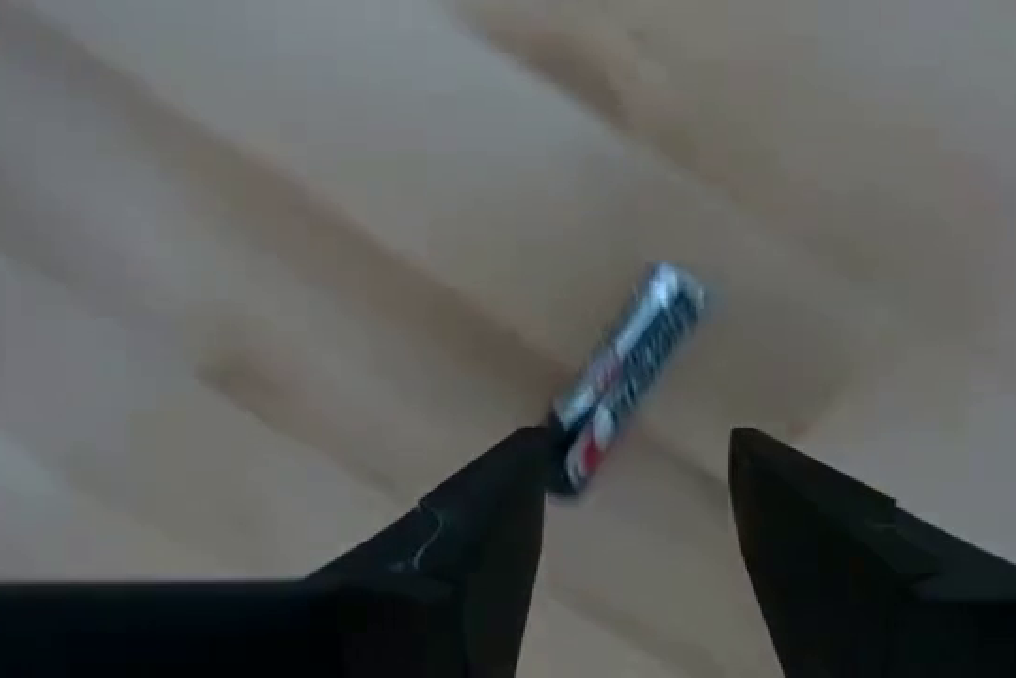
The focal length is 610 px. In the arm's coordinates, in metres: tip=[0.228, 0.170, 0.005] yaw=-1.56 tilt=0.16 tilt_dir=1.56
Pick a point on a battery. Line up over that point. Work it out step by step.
Battery: at (591, 411)
Going straight down, the gripper lands at: (645, 415)
Offset right in the picture ≈ -0.010 m
Offset up in the picture ≈ 0.004 m
Picture right, in the arm's axes = (cos(yaw), sin(yaw)) = (cos(-1.56), sin(-1.56)) = (0.011, -1.000)
Picture up, in the arm's axes = (-sin(yaw), cos(yaw)) = (1.000, 0.011)
Move = offset right × picture right + offset up × picture up = -0.010 × (0.011, -1.000) + 0.004 × (1.000, 0.011) = (0.004, 0.010) m
Goal = tip + move = (0.228, 0.170) + (0.004, 0.010) = (0.232, 0.180) m
Length of the move = √(0.004² + 0.010²) = 0.011 m
Lined up before the move (within 0.02 m)? 0.011 < 0.02, so yes
